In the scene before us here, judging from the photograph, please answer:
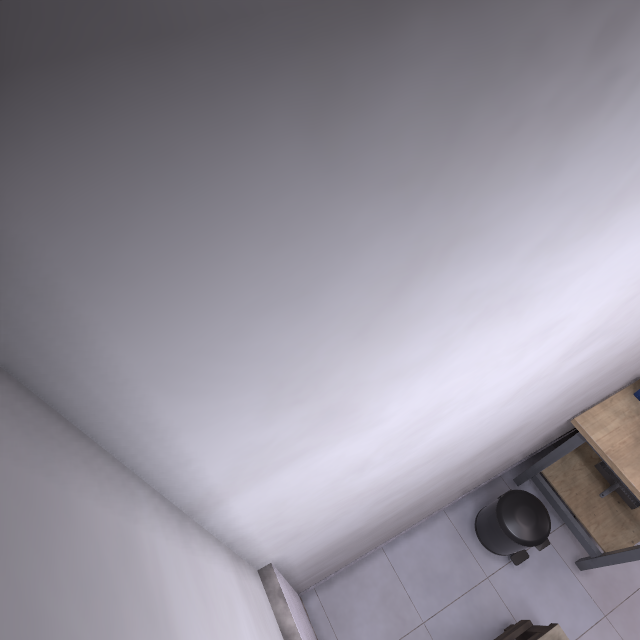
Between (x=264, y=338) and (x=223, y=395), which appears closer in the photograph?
(x=264, y=338)

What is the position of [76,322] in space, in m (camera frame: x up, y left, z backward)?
(-0.001, 0.098, -0.177)

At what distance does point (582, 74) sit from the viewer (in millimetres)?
209

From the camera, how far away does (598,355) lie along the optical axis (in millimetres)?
901

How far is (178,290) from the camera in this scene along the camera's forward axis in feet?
0.625

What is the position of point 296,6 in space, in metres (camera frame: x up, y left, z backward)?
(0.091, 0.007, -0.127)

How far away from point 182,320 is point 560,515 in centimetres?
260.9

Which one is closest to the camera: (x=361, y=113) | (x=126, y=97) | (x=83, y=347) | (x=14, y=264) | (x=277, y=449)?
(x=126, y=97)

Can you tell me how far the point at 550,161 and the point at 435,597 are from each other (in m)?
2.472

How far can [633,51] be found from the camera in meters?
0.214

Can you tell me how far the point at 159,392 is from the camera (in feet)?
0.798

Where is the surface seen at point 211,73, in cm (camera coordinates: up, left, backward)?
(7.3, 3.2, -13.0)

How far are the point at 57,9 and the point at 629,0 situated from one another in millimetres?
221

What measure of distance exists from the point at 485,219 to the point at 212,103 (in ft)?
0.621

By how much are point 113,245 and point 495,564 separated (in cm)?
266.3

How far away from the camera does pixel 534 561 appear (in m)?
2.278

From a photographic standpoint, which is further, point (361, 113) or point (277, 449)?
point (277, 449)

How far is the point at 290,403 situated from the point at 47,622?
0.707 feet

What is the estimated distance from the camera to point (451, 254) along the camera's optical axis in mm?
282

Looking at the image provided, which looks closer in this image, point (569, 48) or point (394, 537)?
point (569, 48)

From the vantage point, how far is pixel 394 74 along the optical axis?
0.524 feet

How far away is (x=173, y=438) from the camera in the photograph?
29.2 centimetres

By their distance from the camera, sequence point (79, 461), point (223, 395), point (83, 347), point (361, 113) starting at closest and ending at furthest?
point (361, 113)
point (83, 347)
point (79, 461)
point (223, 395)
